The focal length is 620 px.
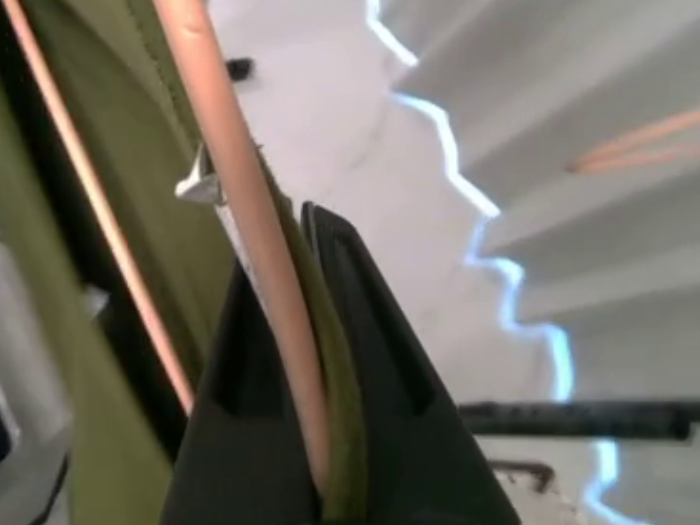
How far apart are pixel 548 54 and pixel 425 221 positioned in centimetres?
41.3

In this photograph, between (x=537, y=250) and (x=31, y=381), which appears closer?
(x=31, y=381)

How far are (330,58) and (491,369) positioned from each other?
0.774 meters

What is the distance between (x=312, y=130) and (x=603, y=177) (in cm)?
56.7

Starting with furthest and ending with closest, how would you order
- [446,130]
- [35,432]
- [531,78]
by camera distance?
[446,130] → [531,78] → [35,432]

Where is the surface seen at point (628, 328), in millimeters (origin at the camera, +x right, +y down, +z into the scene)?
(522, 124, 1282)

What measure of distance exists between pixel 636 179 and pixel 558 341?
0.443 metres

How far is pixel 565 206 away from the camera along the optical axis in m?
1.272

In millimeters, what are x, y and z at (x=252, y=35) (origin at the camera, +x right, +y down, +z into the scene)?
(-216, -500, 1321)

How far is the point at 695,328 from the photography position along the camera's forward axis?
1176 mm

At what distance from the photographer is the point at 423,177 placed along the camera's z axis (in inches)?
56.44

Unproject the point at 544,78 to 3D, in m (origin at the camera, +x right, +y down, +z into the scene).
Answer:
(0.362, -0.349, 1.229)

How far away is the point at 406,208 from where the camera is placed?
1392 millimetres

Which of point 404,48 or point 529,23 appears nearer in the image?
point 529,23

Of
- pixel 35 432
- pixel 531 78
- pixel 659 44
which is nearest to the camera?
pixel 35 432

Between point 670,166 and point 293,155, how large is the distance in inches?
26.39

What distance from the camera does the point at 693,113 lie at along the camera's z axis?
1.048 m

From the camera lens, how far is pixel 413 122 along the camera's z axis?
1.458 m

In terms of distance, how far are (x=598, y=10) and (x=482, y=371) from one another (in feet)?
2.386

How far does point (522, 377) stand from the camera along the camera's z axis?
142.1cm

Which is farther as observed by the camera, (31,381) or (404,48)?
(404,48)

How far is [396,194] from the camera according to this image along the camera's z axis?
54.72 inches

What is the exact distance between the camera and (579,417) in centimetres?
62.5
